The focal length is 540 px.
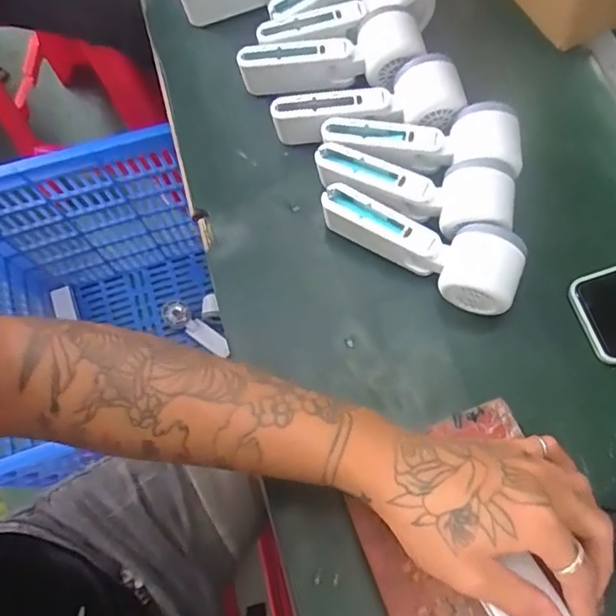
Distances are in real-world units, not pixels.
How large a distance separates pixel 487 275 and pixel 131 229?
91.8 cm

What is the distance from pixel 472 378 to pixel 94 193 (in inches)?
32.25

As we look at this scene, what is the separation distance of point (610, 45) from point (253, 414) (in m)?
0.52

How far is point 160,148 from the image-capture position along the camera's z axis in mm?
952

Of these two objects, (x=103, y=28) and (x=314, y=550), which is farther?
(x=103, y=28)

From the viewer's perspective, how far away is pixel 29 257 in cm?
111.3

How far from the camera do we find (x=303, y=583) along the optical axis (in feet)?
1.25

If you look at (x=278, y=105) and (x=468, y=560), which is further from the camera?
(x=278, y=105)

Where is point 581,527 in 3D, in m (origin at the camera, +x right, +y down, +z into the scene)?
(0.157, 0.126, 0.297)

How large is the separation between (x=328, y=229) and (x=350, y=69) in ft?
0.50

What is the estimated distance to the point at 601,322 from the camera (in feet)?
1.37

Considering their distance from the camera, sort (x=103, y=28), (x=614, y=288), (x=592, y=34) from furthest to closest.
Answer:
1. (x=103, y=28)
2. (x=592, y=34)
3. (x=614, y=288)

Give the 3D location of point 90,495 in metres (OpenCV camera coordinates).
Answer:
(-0.206, 0.180, 0.541)

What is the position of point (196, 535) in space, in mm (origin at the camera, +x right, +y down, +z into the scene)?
(-111, 231, 562)

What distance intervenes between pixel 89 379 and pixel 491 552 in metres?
0.24

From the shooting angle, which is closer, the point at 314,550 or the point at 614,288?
the point at 314,550

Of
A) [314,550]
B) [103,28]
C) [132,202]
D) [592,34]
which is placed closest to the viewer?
[314,550]

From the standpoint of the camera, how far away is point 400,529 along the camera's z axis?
296 mm

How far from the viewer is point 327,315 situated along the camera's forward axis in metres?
0.49

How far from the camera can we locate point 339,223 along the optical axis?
0.44 metres

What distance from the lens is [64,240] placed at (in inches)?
43.98

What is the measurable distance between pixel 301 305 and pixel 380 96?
193 mm

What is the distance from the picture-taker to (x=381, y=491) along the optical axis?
0.30 metres
